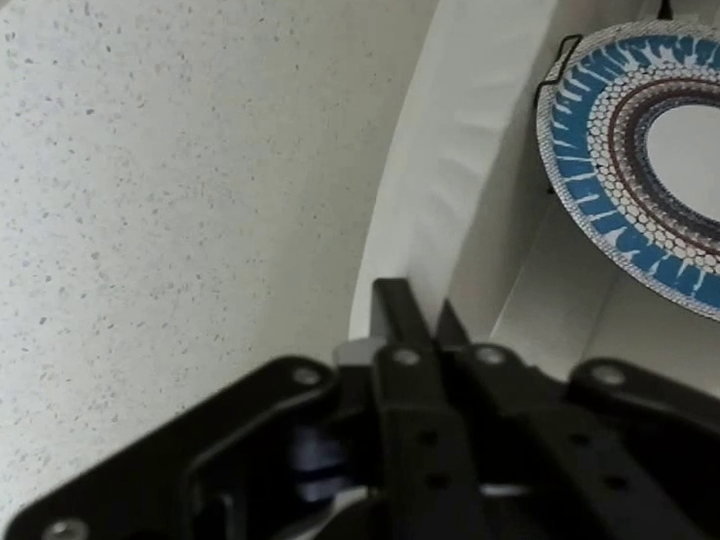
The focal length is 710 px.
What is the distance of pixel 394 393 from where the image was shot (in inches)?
4.60

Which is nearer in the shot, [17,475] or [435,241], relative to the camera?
[435,241]

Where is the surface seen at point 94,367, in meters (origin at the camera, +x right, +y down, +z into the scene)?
(-0.133, 0.049, 0.345)

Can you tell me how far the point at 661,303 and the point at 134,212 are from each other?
0.685 m

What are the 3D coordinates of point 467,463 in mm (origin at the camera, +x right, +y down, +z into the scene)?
(13, 25, 95)

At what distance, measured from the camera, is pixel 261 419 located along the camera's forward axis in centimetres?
10.7

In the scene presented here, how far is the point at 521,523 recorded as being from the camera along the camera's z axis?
94mm

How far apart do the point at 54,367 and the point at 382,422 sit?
0.266 m

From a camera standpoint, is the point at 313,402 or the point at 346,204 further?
the point at 346,204

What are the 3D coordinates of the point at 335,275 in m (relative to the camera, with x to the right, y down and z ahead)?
(-0.019, 0.004, 0.535)

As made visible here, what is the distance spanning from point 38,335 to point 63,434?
2.14 inches

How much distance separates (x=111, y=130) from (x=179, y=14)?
7.3 centimetres

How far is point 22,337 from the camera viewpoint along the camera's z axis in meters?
0.305

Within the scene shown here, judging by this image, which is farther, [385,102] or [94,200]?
[385,102]

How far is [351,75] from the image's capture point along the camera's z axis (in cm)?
50.3

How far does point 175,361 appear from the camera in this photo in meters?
0.396

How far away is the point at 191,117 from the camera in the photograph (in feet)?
1.224

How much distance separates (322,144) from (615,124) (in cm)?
49.1

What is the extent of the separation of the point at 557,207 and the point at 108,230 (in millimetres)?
736

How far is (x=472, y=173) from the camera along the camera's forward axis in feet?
0.532

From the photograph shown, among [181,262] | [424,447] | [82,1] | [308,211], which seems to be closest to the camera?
[424,447]

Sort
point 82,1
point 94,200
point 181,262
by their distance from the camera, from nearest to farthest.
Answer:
point 82,1 < point 94,200 < point 181,262

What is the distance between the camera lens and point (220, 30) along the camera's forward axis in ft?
1.245
